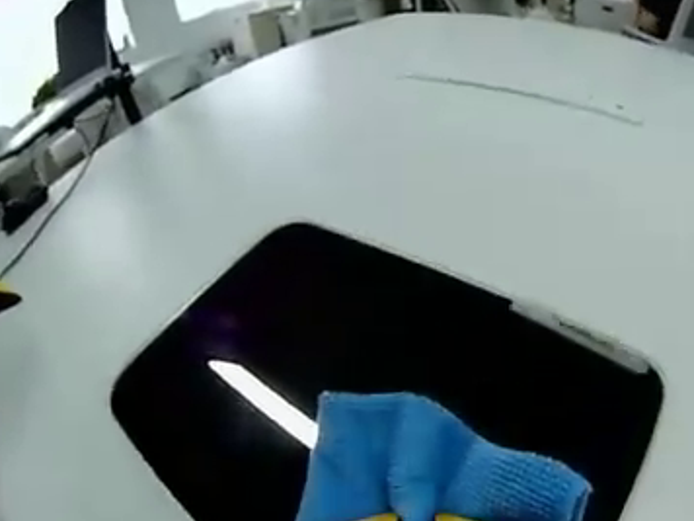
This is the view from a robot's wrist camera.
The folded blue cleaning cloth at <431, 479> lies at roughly 10.4 centimetres from the camera.
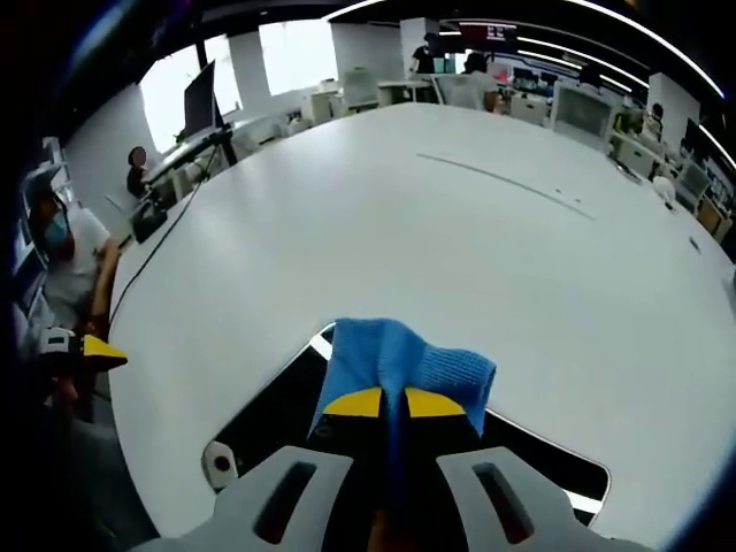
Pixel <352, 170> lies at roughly 34.0 centimetres from the camera.
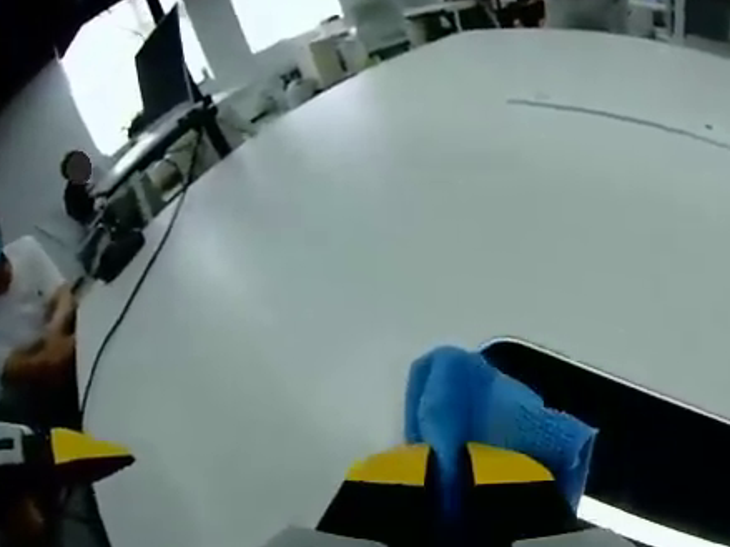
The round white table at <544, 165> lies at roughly 24.2 centimetres from the camera.
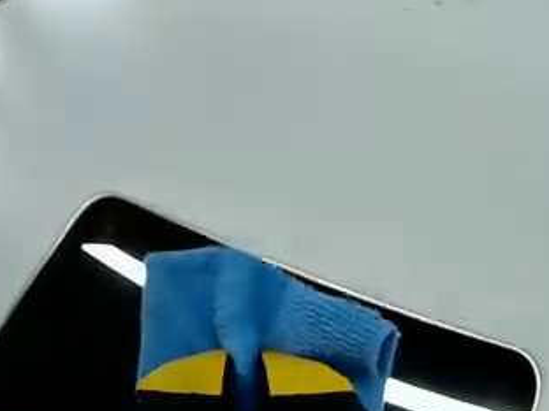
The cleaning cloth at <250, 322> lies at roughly 11.5 centimetres from the camera.
